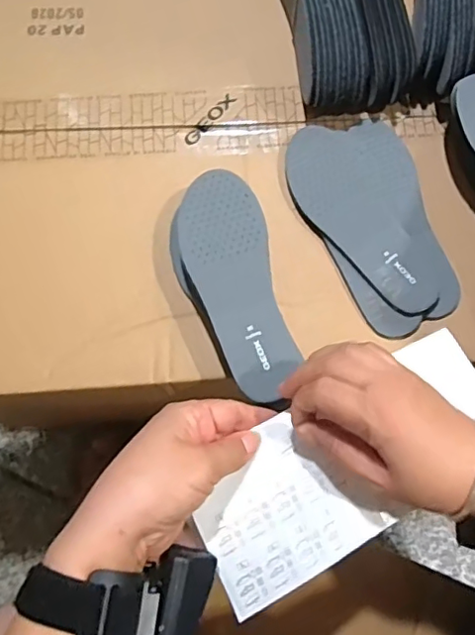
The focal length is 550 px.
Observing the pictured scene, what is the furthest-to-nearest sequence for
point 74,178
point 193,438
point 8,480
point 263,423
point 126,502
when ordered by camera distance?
point 8,480
point 74,178
point 263,423
point 193,438
point 126,502

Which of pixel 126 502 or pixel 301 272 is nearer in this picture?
pixel 126 502

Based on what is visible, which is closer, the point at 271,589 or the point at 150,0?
the point at 271,589

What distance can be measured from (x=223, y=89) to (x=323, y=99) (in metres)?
0.10

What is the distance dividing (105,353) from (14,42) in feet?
1.08

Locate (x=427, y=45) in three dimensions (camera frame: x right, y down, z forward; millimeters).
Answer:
(173, -249, 469)

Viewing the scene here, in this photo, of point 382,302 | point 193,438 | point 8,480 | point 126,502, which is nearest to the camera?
point 126,502

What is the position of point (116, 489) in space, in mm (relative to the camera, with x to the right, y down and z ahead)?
(-60, 86, 300)

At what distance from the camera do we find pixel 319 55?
1.516 feet

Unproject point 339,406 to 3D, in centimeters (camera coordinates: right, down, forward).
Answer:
(5.9, 4.9, 31.7)

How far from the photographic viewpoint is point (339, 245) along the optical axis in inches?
18.57

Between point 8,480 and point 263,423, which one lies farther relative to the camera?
point 8,480

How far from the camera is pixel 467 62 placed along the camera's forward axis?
0.47m

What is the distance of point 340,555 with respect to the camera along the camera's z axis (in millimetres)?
347

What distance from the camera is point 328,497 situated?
1.174ft

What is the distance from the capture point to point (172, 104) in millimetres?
522

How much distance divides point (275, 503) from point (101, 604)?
0.12 meters

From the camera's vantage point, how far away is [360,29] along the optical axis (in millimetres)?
459

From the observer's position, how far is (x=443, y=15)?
0.46 metres

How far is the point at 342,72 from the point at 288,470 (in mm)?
333

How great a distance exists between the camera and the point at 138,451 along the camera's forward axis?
1.033 feet

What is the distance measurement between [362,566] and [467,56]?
1.486ft

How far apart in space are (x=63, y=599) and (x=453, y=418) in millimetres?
223
